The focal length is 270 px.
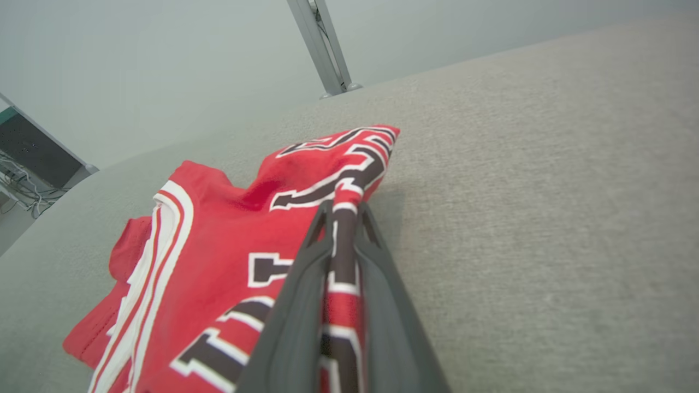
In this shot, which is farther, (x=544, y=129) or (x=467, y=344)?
(x=544, y=129)

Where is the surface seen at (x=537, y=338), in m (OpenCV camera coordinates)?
(0.075, 0.057, 0.100)

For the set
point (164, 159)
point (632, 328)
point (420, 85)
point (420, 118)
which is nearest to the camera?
point (632, 328)

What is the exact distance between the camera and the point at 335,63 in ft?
1.932

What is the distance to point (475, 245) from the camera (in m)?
0.132

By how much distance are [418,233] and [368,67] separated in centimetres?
52.6

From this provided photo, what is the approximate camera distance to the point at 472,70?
263mm

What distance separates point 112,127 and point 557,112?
1.060 m

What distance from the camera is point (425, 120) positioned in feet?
0.711

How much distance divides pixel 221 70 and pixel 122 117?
39.4 centimetres

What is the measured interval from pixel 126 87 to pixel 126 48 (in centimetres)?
11.8

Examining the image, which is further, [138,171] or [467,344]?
[138,171]

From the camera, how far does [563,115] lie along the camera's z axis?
0.171 metres

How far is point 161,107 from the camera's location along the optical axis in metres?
0.707

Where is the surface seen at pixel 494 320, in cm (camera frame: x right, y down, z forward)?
(6.2, 5.3, 10.9)

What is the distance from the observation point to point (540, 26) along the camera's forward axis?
1.549ft

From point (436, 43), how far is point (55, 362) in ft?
2.198

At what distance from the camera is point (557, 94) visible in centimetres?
18.9

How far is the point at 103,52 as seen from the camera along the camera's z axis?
0.612m

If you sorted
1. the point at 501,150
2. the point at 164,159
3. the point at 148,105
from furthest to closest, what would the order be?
the point at 148,105
the point at 164,159
the point at 501,150

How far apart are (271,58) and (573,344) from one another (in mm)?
646

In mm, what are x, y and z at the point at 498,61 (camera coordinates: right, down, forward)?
(151, -130, 258)

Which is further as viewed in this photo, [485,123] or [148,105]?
[148,105]
